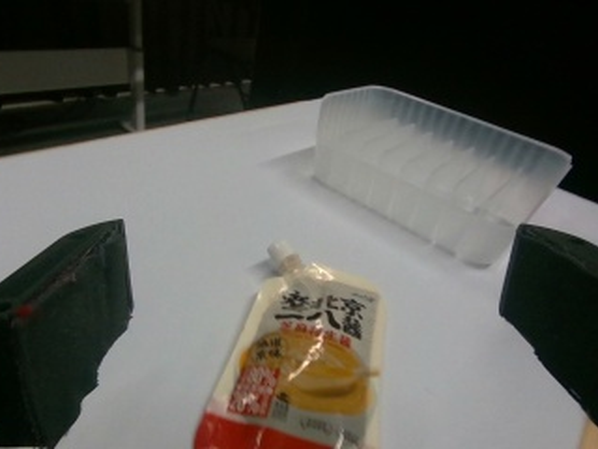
the point at (477, 130) camera depth - 46.8 cm
true distance the point at (477, 130) to the pouch near (307, 365) - 35.8 cm
the pouch near (307, 365) depth (from camera) - 23.6 cm
the point at (404, 339) rearward offset from the point at (40, 369) - 23.5 cm
depth at the point at (316, 285) - 30.2 cm
viewer distance to the point at (38, 124) - 185.1 cm
range the point at (40, 369) to the point at (404, 339) - 26.8 cm
